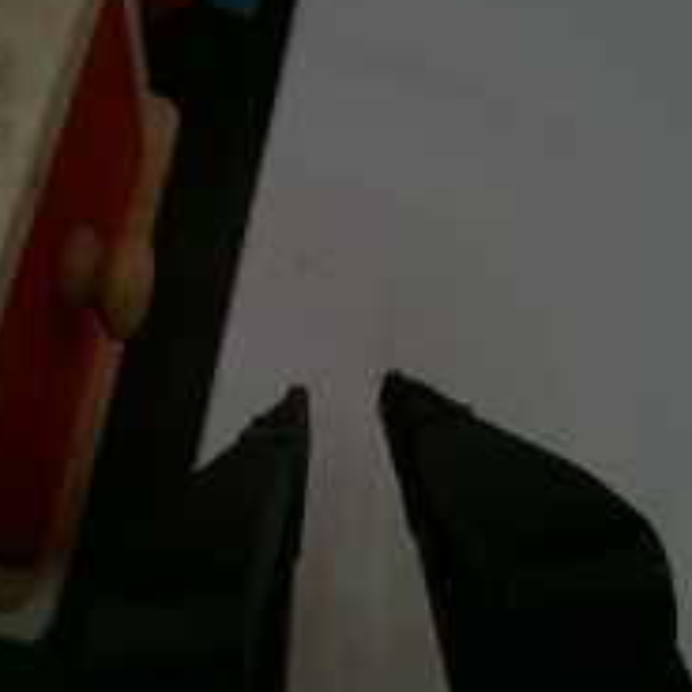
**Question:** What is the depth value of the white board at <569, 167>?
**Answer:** 24.1 cm

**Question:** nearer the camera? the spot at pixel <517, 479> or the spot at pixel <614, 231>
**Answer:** the spot at pixel <517, 479>

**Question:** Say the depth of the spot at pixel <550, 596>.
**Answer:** 7.2 cm

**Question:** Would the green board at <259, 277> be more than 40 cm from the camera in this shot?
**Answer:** no green board in this image

